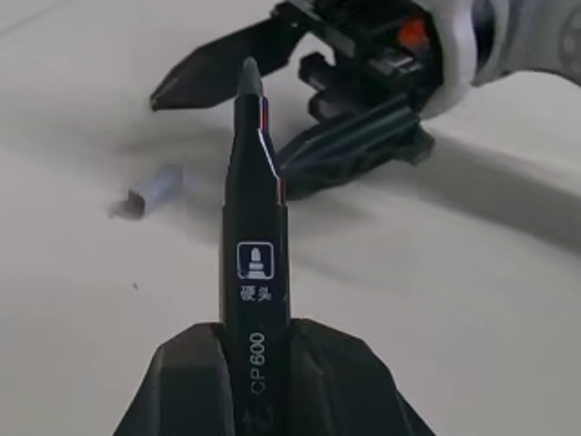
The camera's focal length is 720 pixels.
Distance of the surface at [509, 225] from the lens? I'd say 13.0 inches.
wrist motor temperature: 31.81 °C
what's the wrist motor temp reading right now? 31.81 °C
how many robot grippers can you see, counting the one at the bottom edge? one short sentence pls There are two grippers in view.
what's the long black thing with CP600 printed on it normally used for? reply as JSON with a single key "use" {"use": "writing or drawing"}
nearer the camera? the surface at [337, 47] or the surface at [230, 315] The surface at [230, 315] is in front.
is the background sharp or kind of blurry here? kind of blurry
